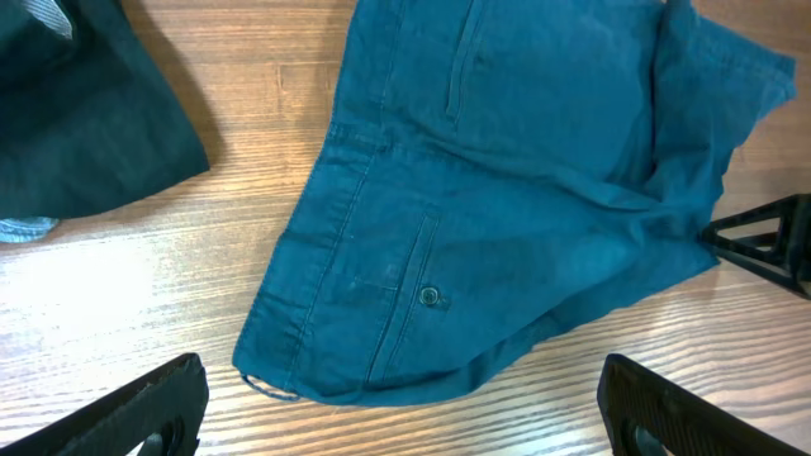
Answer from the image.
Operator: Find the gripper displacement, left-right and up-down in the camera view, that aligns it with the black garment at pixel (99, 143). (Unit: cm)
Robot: left: 17.7, up: 1.3
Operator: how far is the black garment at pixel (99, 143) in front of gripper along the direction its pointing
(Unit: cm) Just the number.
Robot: 16.2
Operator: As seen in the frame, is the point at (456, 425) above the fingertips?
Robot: no
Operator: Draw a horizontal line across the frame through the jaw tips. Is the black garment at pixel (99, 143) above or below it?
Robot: above
